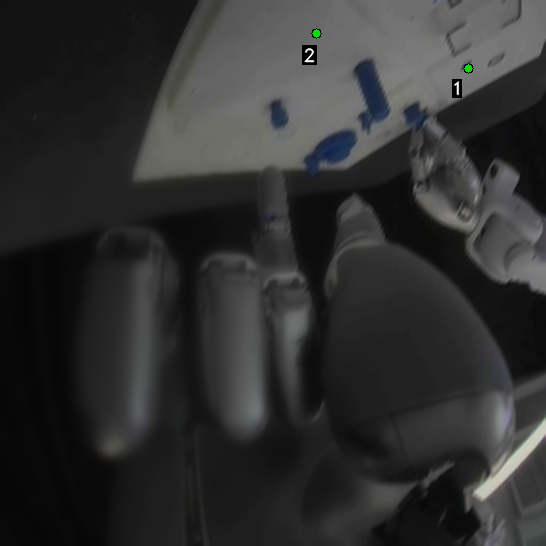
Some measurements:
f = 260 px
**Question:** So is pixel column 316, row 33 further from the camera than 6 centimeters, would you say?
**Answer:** Yep.

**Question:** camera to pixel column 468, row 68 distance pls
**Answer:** 19.6 centimeters.

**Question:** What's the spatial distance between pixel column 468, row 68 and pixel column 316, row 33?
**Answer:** 21.9 centimeters.

